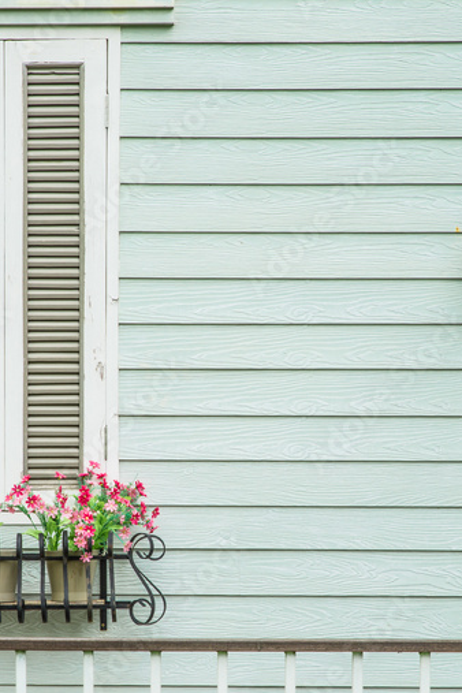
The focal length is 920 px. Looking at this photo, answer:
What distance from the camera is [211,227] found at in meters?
3.11

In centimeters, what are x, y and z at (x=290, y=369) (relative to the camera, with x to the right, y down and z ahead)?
(20, 8, 307)

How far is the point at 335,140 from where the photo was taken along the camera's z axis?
314cm

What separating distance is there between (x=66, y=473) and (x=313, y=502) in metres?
0.82

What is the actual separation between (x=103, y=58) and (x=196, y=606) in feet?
6.00

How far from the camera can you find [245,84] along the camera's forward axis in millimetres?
3139

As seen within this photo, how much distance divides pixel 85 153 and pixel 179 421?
94cm

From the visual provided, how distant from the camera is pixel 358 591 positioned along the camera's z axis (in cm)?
299

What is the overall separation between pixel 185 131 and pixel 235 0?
0.46m

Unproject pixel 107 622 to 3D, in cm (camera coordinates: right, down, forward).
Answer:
(-40, 90, 295)

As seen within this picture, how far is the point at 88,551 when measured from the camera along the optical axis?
2849 mm

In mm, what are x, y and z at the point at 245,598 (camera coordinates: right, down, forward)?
(47, 831, 2987)

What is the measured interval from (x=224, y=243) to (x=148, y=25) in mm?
750

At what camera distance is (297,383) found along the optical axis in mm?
3065

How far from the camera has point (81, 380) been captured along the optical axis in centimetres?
307

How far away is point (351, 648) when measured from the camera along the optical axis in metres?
2.13

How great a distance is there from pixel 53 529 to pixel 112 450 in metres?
0.33

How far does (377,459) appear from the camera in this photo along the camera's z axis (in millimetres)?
3046
